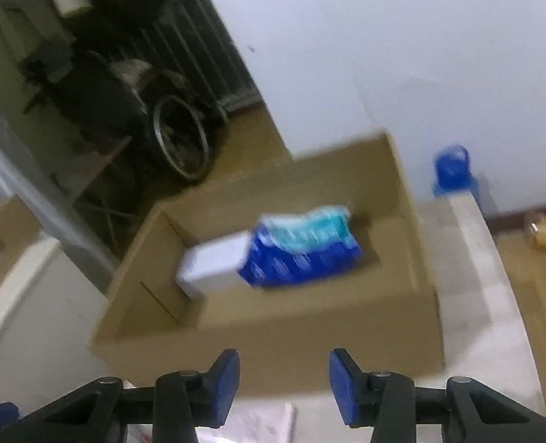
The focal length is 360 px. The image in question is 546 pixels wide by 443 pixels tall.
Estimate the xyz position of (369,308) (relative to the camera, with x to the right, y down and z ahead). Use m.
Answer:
(0.058, 0.052, 0.211)

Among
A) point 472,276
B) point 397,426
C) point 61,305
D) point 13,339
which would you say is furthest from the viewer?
point 61,305

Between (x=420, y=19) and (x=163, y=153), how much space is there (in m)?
1.372

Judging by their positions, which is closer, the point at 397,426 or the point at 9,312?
the point at 397,426

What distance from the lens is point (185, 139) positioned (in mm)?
1946

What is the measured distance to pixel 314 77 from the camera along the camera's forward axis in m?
0.767

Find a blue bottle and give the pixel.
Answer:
[454,177]

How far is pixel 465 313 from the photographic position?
0.293 metres

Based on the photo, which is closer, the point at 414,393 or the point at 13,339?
the point at 414,393

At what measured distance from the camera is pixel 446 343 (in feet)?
0.914

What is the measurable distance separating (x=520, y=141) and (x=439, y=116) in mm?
226

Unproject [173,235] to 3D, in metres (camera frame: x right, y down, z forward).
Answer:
(-0.131, 0.017, 0.469)

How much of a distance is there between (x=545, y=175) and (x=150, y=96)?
1.734 m

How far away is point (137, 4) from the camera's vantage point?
1.965m

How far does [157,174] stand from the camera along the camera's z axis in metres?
2.222

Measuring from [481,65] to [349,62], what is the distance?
0.293m

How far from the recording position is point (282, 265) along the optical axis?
389mm

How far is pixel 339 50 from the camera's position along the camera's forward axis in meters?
0.718
